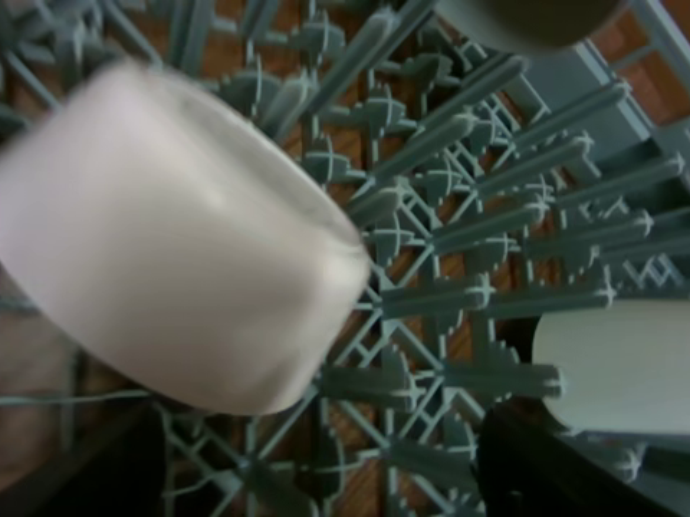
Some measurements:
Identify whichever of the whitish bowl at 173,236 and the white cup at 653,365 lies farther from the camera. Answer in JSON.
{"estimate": "white cup"}
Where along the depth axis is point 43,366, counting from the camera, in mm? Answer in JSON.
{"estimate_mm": 187}
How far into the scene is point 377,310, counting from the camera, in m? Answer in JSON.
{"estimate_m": 0.248}
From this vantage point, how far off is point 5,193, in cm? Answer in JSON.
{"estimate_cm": 11.3}
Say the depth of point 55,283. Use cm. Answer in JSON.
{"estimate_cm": 11.2}
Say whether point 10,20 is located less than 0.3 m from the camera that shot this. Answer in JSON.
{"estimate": true}
